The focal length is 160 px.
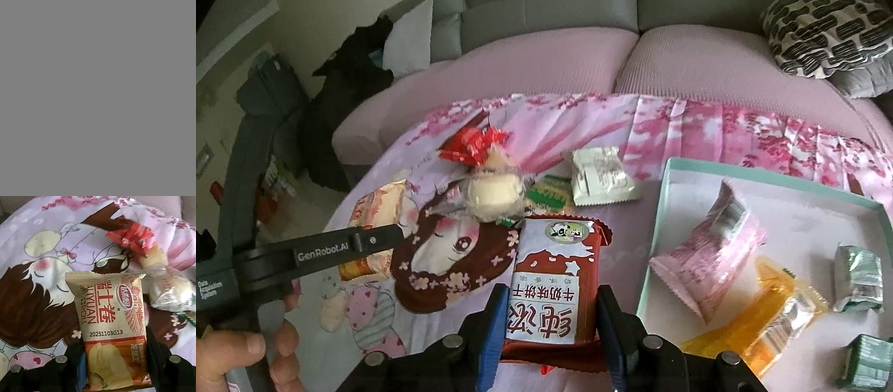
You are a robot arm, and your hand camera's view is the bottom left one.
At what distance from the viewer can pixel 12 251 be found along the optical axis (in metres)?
0.24

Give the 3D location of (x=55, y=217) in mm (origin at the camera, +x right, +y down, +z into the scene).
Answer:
(-92, -157, 285)

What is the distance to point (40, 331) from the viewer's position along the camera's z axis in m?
0.19

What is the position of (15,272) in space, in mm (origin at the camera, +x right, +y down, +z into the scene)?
(-132, -33, 219)

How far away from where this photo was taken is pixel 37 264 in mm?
228

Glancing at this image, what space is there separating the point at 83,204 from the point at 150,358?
34.3 centimetres

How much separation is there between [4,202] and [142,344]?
786 millimetres

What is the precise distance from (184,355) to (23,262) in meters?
0.28

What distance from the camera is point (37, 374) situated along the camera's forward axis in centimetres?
7.7

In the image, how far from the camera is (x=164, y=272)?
0.604 feet

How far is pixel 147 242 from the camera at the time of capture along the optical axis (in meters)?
0.22

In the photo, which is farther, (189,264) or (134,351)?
(189,264)

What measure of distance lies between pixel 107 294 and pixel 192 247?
0.27 m

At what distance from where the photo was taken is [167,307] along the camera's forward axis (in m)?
0.18

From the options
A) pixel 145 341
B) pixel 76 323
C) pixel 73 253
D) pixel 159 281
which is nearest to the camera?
pixel 145 341

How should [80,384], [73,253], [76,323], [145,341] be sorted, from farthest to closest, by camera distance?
[73,253]
[76,323]
[145,341]
[80,384]

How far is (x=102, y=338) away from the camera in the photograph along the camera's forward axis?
9.5 cm

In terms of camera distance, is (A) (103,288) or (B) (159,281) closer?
(A) (103,288)

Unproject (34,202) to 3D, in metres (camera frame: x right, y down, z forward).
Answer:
(-0.164, -0.224, 0.316)

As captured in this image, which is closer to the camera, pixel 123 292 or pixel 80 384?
pixel 80 384

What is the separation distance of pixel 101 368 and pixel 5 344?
0.15 meters

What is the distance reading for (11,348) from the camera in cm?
17.1

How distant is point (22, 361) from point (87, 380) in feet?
0.40
